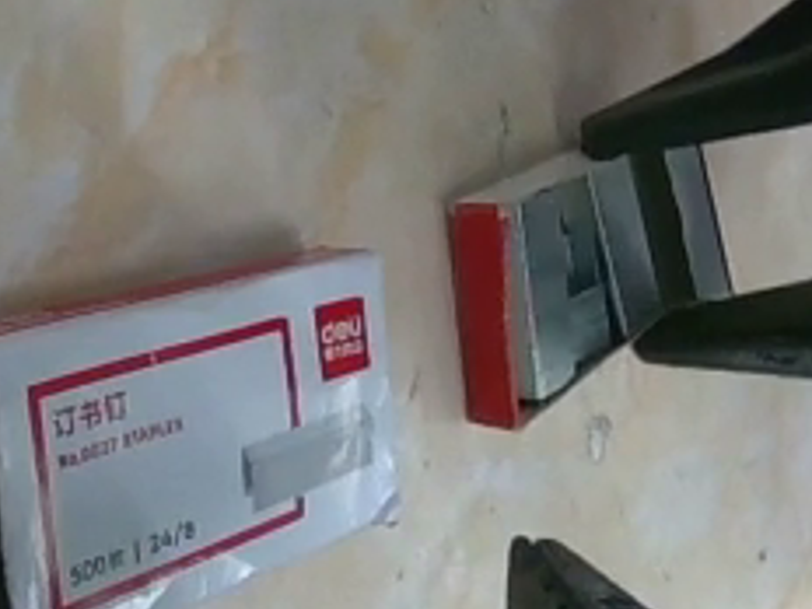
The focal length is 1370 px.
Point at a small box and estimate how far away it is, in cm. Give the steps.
Pixel: (141, 449)
Edge pixels: (138, 293), (201, 598)
Apparent size = √((201 − 138)² + (598 − 293)²) = 311 px
Real size ≈ 3.7 cm
Distance from the camera = focal length × real size / apparent size = 1370 × 3.7 / 311 = 16.3 cm
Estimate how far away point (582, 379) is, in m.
0.23
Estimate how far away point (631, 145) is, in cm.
22.8
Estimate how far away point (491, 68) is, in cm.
22.6
